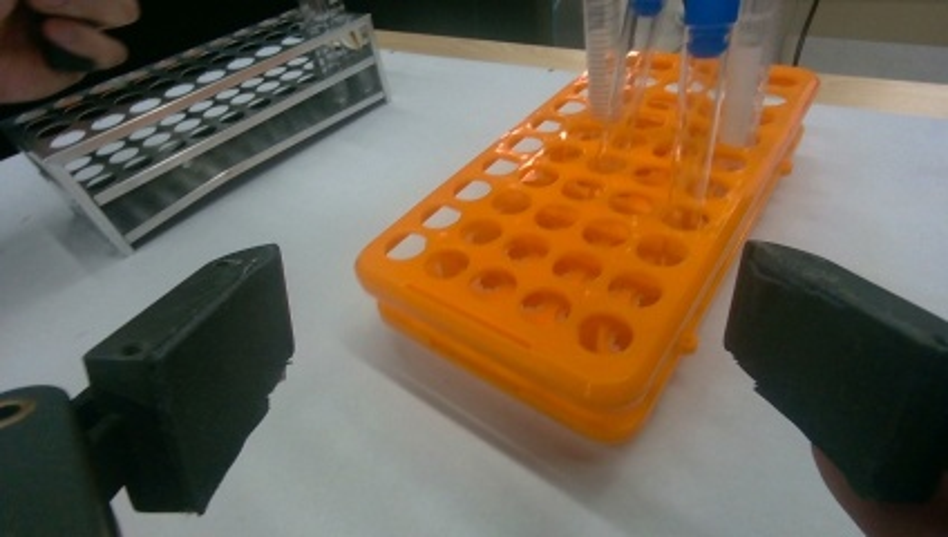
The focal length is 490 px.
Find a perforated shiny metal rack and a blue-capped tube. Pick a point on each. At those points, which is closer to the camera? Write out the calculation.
Perforated shiny metal rack: at (148, 139), depth ≈ 32.6 cm
Blue-capped tube: at (685, 204), depth ≈ 19.3 cm
Comparison: 19.3 < 32.6
Closer: blue-capped tube
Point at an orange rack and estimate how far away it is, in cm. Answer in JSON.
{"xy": [537, 274], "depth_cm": 17.9}
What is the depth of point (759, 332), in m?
0.084
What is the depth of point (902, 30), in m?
1.135
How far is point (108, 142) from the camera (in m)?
0.285
